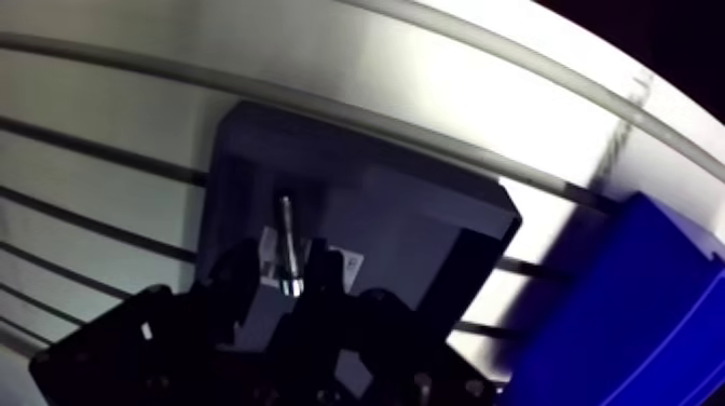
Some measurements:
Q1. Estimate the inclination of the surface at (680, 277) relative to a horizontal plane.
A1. about 87°

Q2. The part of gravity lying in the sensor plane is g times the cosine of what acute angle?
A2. about 61°

